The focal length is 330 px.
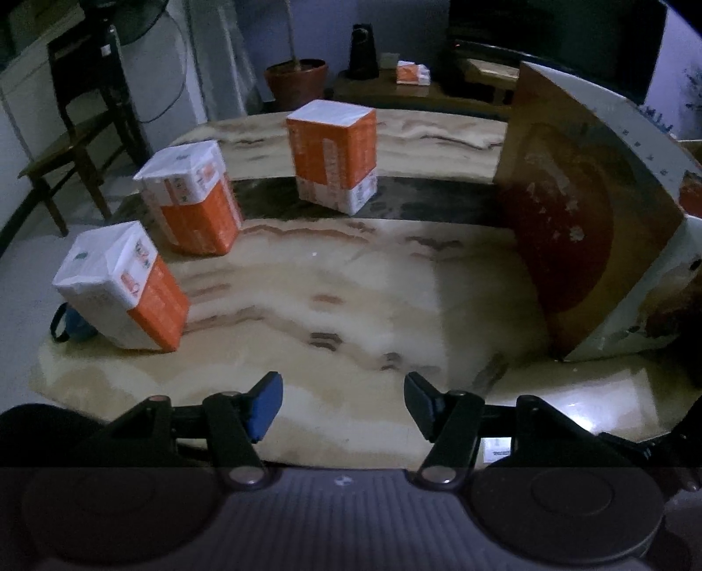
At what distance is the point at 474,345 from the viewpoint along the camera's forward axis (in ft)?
0.999

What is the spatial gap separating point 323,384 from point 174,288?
18.6cm

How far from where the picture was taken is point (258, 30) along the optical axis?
3.467 feet

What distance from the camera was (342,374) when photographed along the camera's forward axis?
29.6 centimetres

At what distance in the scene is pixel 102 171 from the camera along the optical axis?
104.1 centimetres

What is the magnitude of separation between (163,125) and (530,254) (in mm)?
1377

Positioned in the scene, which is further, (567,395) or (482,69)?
(482,69)

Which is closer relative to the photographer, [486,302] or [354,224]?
[486,302]

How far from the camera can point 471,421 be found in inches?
3.32

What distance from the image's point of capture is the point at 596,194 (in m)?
0.210

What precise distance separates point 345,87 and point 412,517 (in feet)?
4.372

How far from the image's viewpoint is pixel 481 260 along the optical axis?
365 mm

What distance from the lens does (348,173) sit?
1.184 feet

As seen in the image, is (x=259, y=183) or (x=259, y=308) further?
(x=259, y=183)

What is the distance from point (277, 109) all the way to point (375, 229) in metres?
1.014

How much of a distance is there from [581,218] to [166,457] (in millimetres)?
339

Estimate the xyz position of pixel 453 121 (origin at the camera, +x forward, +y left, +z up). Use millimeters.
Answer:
(587, -232, 387)

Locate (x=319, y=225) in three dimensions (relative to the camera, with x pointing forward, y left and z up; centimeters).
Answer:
(40.9, 3.2, 10.1)

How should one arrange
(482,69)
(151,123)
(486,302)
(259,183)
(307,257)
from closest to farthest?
(486,302) < (307,257) < (259,183) < (482,69) < (151,123)

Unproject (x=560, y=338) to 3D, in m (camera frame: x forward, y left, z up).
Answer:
(0.284, -0.225, -0.036)

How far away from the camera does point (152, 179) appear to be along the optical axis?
0.291 meters

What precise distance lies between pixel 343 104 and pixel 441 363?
320 millimetres

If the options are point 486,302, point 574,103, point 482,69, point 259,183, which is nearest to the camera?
point 574,103
